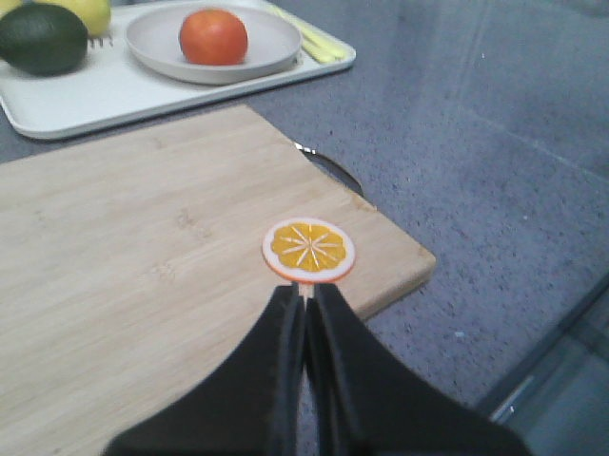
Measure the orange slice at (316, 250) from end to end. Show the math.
Actual size ≈ 5.7 cm
Opposite edges: (263, 250), (354, 250)
Apparent size = 354 − 263 = 91 px
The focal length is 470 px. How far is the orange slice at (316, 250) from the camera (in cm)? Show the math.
Distance from the camera = focal length × actual size / apparent size = 470 × 5.7 / 91 = 29.4 cm
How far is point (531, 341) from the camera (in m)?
0.271
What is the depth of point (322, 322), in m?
0.101
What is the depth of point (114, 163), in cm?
35.4
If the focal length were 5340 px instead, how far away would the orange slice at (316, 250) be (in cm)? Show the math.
Distance from the camera = focal length × actual size / apparent size = 5340 × 5.7 / 91 = 334.5 cm
